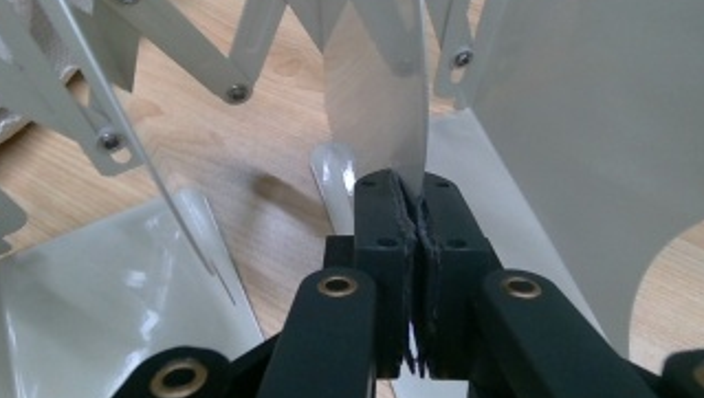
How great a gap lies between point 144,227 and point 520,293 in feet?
0.574

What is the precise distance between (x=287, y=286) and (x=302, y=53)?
0.434ft

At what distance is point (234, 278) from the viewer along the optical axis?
0.193 m

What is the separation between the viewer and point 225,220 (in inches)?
8.12

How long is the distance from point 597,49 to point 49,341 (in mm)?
225

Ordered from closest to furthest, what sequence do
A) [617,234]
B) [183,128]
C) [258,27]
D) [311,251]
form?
[258,27], [617,234], [311,251], [183,128]

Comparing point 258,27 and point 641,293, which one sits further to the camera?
point 641,293

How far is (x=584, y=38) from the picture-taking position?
16.7cm

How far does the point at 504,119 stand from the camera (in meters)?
0.218

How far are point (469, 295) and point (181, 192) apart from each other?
0.165m

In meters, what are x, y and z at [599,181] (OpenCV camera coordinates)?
(0.092, -0.007, 0.176)

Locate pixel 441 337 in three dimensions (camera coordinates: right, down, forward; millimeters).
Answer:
(15, 24, 82)

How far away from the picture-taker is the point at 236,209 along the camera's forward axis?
209 millimetres

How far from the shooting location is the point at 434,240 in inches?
3.29

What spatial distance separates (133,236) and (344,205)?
0.090 metres

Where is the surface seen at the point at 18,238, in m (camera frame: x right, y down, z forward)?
(-0.139, 0.017, 0.201)

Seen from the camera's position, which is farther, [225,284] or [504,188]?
[504,188]

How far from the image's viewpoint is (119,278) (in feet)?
0.631

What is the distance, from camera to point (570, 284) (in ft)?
0.645

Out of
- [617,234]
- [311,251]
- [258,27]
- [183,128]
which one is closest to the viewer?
[258,27]

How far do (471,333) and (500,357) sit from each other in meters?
0.014

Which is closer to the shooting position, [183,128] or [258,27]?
[258,27]

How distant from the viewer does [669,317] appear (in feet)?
0.617
